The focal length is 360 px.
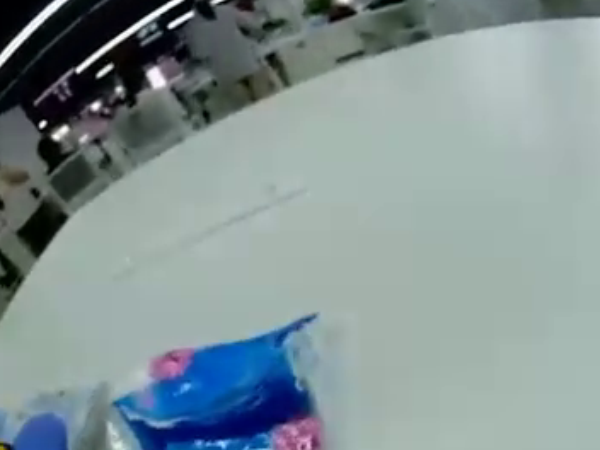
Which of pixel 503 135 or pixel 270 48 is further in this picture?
pixel 270 48

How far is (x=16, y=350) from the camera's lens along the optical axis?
0.42m

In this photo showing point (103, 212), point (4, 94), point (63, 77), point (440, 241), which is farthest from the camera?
point (4, 94)

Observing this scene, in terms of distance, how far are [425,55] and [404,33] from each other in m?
2.40

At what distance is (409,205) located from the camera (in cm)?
28.7

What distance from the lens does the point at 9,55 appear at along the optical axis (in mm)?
2722

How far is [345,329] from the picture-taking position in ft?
0.69

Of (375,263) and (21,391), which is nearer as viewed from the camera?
(375,263)

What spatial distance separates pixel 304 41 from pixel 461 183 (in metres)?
2.92

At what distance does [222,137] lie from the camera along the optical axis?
74.5 centimetres

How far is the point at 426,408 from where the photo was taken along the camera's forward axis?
151 mm

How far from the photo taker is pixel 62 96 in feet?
8.78

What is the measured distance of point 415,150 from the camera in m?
0.36

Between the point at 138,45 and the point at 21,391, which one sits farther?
the point at 138,45

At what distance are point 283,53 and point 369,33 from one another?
78.1 cm

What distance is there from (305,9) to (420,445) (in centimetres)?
369.9

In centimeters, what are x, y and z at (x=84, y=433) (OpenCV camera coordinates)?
(-16.5, 15.3, 20.5)

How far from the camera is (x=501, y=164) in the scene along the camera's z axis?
0.28 meters

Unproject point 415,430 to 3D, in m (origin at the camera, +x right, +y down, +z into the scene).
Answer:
(0.057, 0.093, 0.144)

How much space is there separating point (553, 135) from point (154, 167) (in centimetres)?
81.8

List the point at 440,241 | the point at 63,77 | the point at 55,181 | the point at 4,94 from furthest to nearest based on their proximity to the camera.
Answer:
the point at 4,94, the point at 63,77, the point at 55,181, the point at 440,241

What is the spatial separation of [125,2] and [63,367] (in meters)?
4.73

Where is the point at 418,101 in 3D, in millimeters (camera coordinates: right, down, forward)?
(165, -178, 469)
